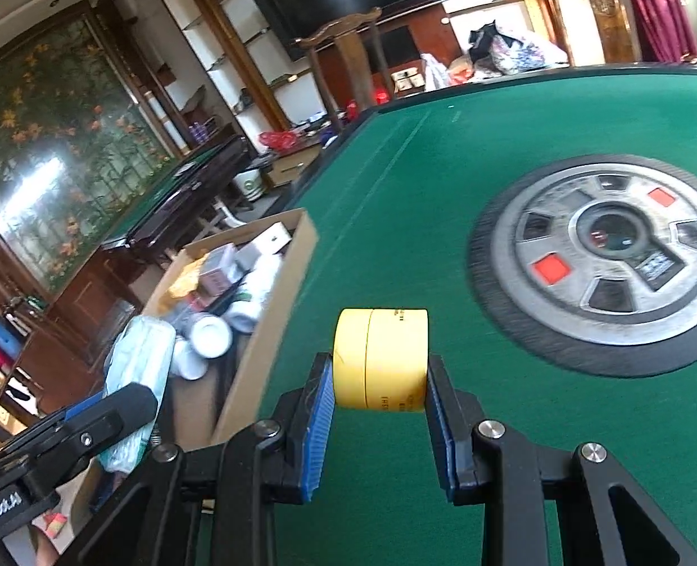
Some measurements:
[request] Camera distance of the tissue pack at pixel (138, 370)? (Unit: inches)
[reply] Approx. 5.4 inches.
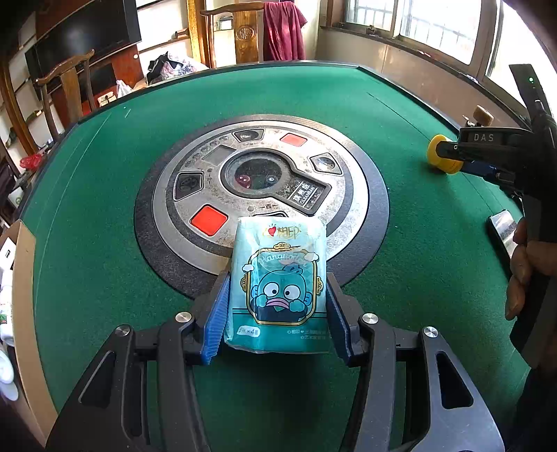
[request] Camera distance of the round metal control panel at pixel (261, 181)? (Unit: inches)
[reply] Approx. 7.0 inches.
